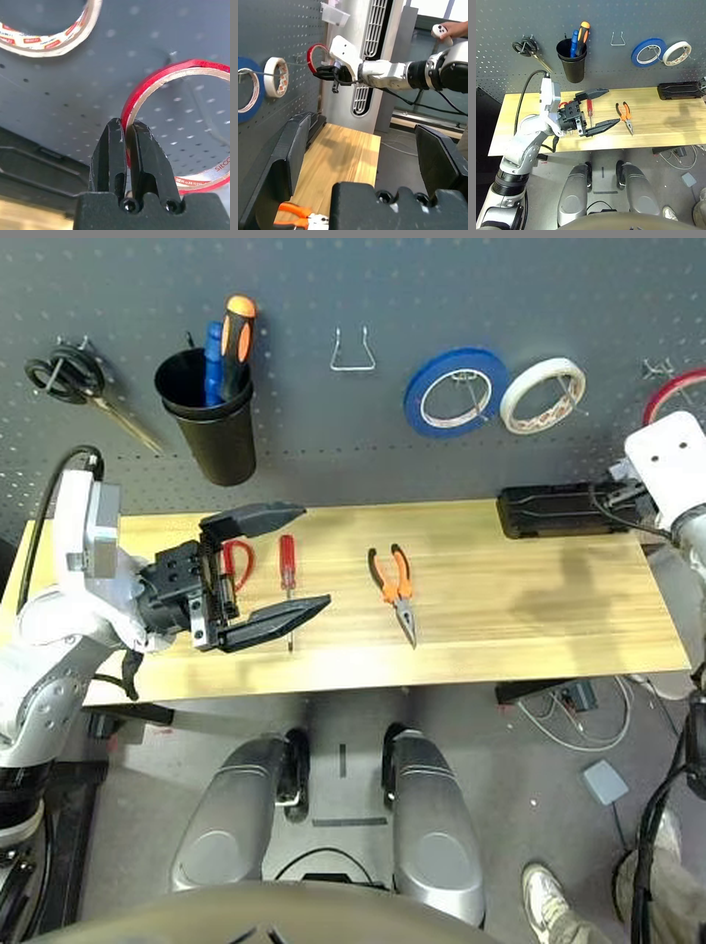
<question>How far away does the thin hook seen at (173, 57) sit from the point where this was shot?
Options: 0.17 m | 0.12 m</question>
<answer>0.17 m</answer>
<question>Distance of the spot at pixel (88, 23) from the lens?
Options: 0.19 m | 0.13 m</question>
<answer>0.13 m</answer>
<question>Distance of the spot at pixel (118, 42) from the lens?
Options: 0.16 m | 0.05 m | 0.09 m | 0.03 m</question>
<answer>0.16 m</answer>
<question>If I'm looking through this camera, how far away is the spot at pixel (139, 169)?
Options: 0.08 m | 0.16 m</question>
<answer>0.08 m</answer>
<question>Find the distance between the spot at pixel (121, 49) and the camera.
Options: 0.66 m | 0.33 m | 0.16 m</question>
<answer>0.16 m</answer>
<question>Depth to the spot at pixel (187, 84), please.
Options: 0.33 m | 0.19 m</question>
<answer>0.19 m</answer>
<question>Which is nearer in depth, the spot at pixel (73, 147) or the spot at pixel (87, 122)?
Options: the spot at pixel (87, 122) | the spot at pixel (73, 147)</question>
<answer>the spot at pixel (87, 122)</answer>
